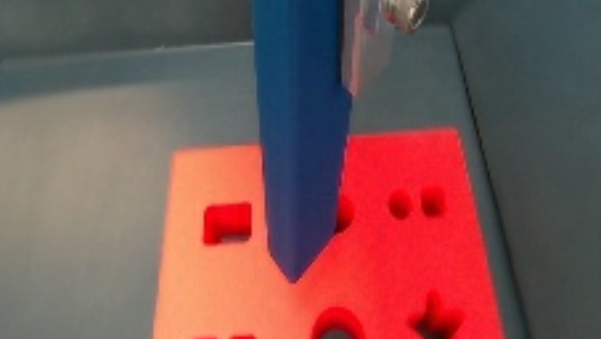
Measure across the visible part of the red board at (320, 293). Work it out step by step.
True size ≈ 22.8 cm
Edge pixels: (160, 293), (493, 293)
Size in pixels = 493 - 160 = 333 px
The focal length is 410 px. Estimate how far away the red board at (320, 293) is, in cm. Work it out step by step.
Distance = focal length × true size / size in pixels = 410 × 22.8 / 333 = 28.1 cm
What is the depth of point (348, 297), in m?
0.280
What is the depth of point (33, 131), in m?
0.398
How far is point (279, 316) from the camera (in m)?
0.276
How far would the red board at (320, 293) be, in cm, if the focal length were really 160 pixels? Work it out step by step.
Distance = focal length × true size / size in pixels = 160 × 22.8 / 333 = 11.0 cm
